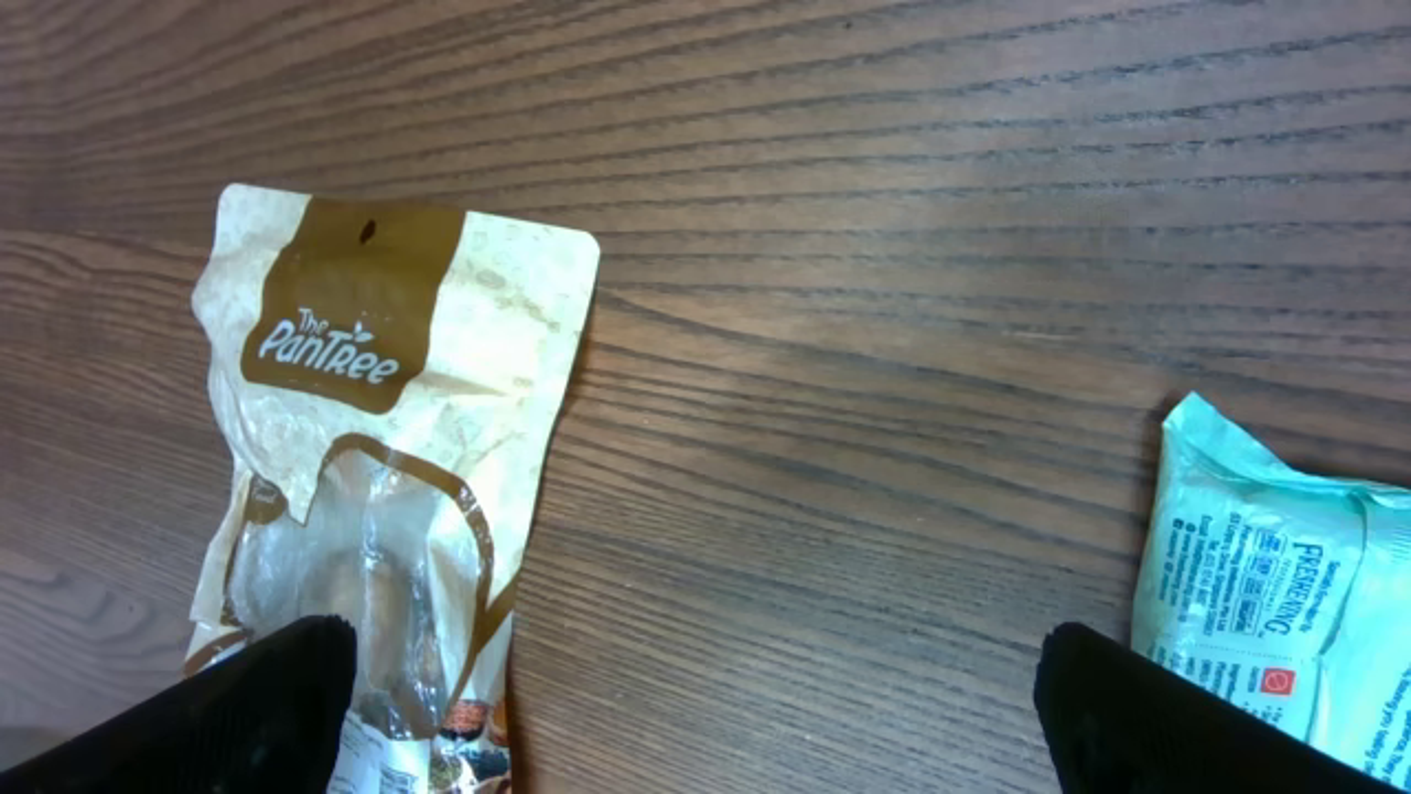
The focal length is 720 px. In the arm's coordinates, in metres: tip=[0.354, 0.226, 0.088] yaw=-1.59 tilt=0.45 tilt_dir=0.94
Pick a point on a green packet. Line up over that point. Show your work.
Green packet: pixel (1271, 607)
Going straight down, the gripper lands at: (840, 471)
Offset right in the picture ≈ 0.085 m
Offset up in the picture ≈ -0.010 m
Picture right, in the arm's axes = (cos(yaw), sin(yaw)) = (cos(-1.59), sin(-1.59)) = (-0.019, -1.000)
Picture up, in the arm's axes = (-sin(yaw), cos(yaw)) = (1.000, -0.019)
Move = offset right × picture right + offset up × picture up = 0.085 × (-0.019, -1.000) + (-0.010) × (1.000, -0.019) = (-0.012, -0.085) m
Target = tip + move = (0.354, 0.226) + (-0.012, -0.085) = (0.342, 0.141) m
Distance to move = √((-0.012)² + (-0.085)²) = 0.086 m
Lined up before the move (within 0.02 m)? 0.086 ≥ 0.02, so no
